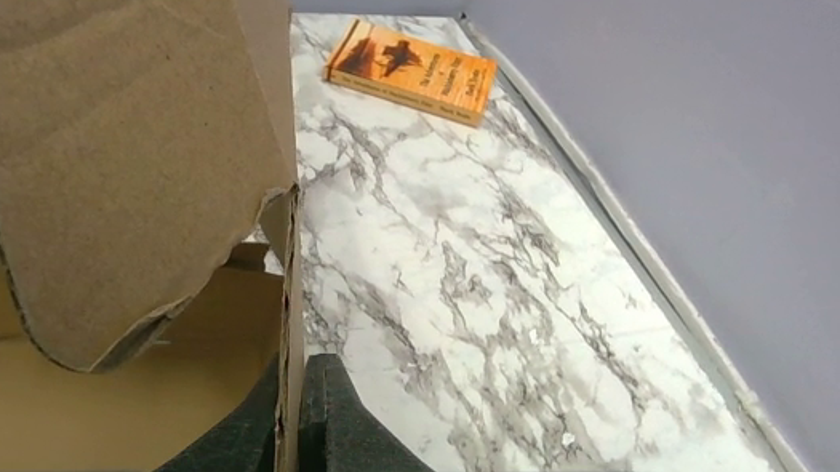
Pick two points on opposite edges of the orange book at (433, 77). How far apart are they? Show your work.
Physical span ≈ 17.4 cm
Edges: (336, 48), (489, 94)
Apparent span = √((489 − 336)² + (94 − 48)²) = 160 px
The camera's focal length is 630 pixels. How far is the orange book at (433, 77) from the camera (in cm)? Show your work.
Depth = focal length × physical span ÷ apparent span = 630 × 17.4 ÷ 160 = 68.5 cm
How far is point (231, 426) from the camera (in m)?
0.10
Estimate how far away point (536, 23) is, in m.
0.73
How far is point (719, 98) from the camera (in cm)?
50.8
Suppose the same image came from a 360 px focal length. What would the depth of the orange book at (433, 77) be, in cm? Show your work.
Depth = focal length × physical span ÷ apparent span = 360 × 17.4 ÷ 160 = 39.1 cm
